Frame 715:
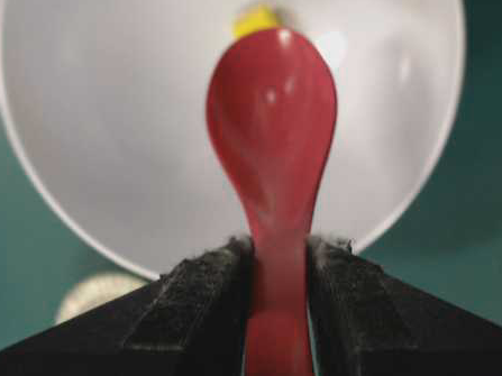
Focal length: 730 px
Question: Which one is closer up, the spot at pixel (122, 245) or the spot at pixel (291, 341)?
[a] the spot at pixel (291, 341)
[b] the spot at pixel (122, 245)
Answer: a

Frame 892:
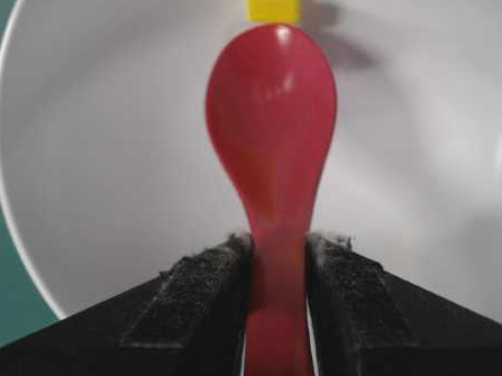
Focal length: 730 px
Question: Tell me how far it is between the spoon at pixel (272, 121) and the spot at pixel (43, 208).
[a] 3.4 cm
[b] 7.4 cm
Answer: b

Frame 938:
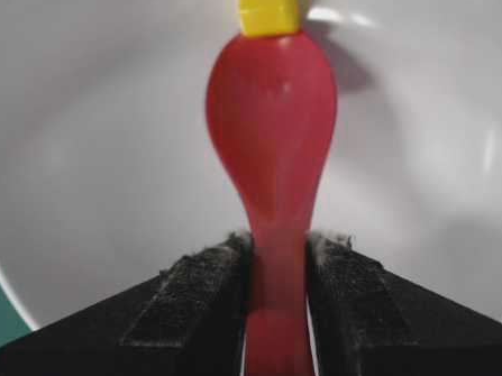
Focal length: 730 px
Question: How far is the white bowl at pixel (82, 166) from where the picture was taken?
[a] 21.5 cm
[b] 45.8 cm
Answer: a

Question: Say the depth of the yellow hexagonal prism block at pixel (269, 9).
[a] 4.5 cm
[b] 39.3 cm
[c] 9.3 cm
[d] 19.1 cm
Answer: d

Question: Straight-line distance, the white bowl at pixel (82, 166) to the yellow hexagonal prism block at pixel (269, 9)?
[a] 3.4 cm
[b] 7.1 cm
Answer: b

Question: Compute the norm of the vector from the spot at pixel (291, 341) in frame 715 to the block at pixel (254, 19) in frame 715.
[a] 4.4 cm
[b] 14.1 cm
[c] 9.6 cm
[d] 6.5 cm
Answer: b

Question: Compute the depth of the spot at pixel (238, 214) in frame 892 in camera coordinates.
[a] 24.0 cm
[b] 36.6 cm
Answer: a

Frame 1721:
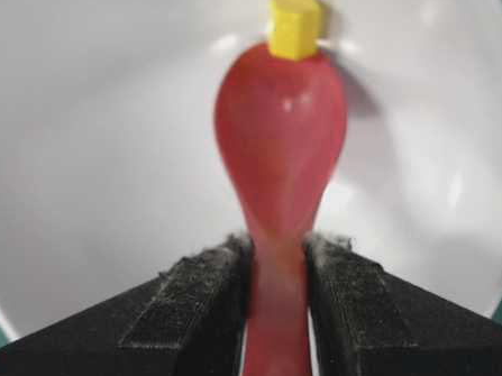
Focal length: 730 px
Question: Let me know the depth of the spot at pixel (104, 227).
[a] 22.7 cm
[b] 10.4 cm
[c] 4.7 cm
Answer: a

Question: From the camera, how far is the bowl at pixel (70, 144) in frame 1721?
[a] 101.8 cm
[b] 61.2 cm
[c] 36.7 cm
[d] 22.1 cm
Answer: d

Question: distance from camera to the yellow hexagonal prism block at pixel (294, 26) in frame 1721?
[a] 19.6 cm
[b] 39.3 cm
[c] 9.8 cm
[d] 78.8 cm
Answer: a

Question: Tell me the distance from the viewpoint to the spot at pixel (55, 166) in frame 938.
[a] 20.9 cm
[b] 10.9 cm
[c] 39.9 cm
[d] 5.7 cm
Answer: a

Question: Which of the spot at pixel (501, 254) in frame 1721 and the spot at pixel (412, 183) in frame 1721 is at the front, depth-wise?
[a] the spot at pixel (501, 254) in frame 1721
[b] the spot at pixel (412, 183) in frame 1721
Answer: a

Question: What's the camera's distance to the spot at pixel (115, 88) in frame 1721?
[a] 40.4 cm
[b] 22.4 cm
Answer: b

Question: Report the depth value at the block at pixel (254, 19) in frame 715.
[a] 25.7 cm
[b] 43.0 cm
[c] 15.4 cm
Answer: a

